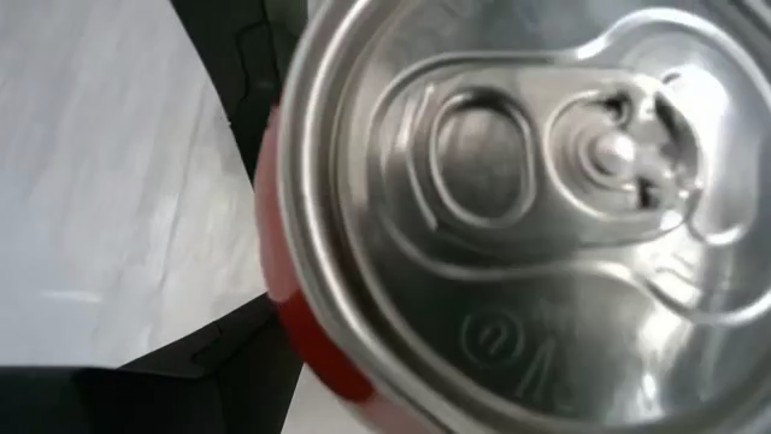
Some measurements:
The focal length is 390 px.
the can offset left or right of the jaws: 11 mm right.
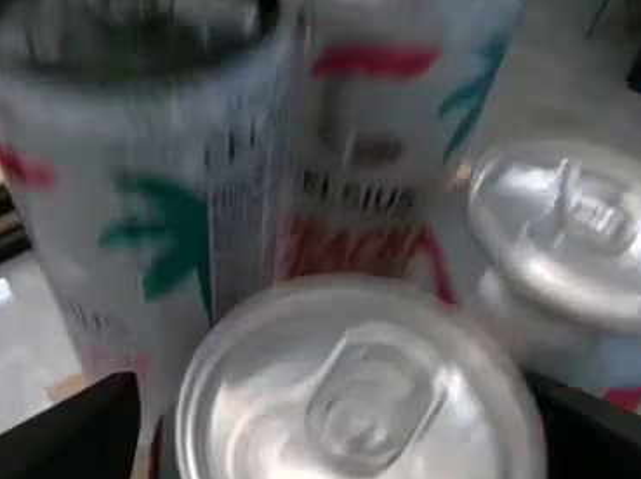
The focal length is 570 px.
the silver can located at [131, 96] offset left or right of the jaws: 33 mm left.
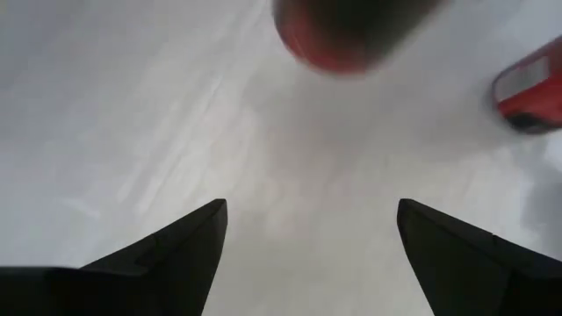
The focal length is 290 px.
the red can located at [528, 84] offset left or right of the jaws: 173 mm right.
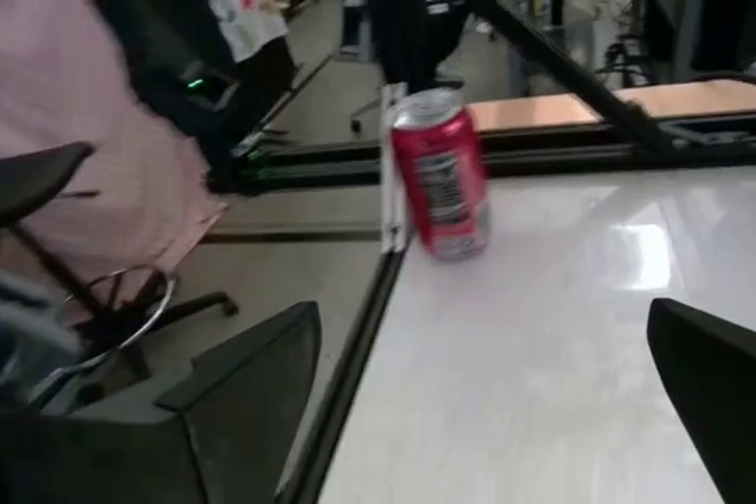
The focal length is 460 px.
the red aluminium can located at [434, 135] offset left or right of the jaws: 17 mm left.
